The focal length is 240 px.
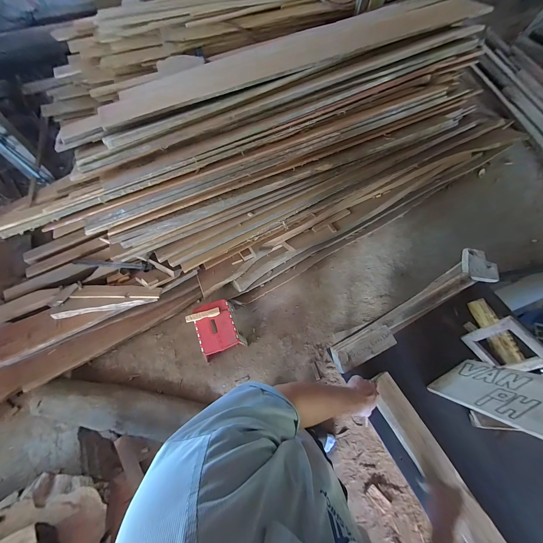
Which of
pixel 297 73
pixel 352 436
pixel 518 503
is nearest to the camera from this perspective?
pixel 518 503

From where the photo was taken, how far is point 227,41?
169.4 cm

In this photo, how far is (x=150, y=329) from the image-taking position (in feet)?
4.882

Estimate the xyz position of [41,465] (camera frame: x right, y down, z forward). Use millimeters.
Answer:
(-1110, 937, 1170)

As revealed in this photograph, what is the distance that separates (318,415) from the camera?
0.454 meters

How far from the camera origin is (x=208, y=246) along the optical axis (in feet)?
4.523

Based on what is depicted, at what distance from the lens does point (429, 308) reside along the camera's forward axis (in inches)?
32.38

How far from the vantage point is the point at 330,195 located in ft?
4.933

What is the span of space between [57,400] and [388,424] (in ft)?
5.145

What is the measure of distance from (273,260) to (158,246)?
2.179 ft

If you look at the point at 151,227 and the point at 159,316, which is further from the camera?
the point at 159,316

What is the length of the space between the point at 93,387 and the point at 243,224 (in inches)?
46.95

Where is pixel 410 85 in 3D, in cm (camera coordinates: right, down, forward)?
(80.0, -106.7, 139.0)

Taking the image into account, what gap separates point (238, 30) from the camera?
1.704 metres

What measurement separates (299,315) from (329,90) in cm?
126.7

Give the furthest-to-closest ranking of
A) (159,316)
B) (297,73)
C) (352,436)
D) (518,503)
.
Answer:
1. (159,316)
2. (352,436)
3. (297,73)
4. (518,503)

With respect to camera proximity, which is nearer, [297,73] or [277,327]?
[297,73]

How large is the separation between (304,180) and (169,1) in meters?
1.630

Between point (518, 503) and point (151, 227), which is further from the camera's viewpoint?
point (151, 227)

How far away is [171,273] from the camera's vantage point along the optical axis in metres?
1.396

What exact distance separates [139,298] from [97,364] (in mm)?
466

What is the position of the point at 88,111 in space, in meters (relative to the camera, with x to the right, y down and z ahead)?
(-1.218, -1.067, 1.612)

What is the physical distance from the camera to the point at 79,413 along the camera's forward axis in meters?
1.253
